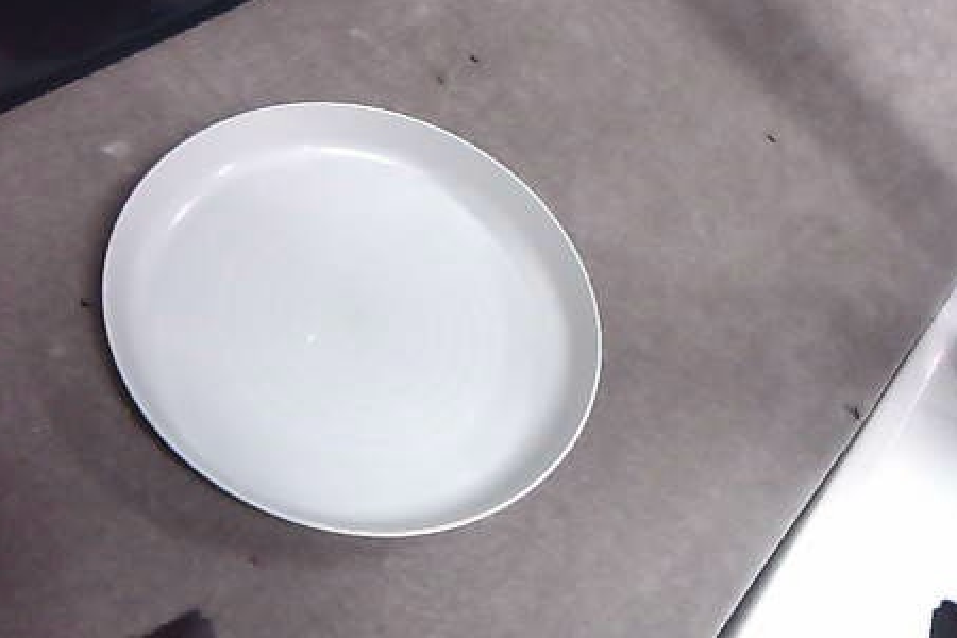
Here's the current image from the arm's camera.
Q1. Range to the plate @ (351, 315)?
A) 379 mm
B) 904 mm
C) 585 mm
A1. A) 379 mm

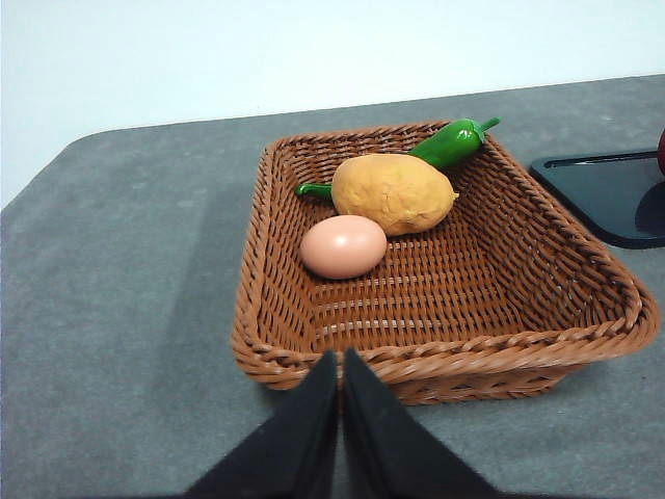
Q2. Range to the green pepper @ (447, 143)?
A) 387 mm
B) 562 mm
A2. A) 387 mm

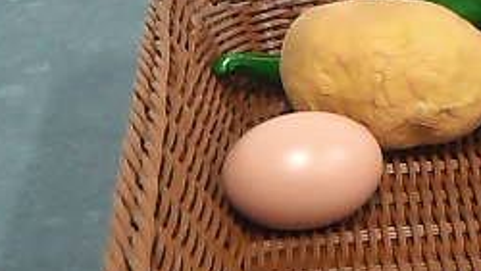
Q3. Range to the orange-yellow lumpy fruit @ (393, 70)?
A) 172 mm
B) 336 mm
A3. B) 336 mm

